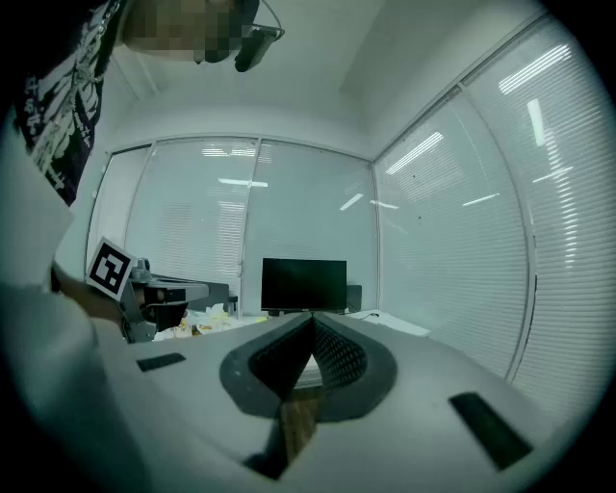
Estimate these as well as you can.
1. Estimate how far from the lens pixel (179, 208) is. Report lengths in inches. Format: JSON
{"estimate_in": 40.4}
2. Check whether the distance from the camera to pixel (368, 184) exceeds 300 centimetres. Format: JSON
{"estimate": false}
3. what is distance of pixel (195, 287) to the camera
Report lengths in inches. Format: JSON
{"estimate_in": 7.8}
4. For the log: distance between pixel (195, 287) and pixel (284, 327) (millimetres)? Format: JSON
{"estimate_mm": 210}
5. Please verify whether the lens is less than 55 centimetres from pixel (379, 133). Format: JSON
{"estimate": false}
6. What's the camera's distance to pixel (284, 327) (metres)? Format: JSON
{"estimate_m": 0.081}
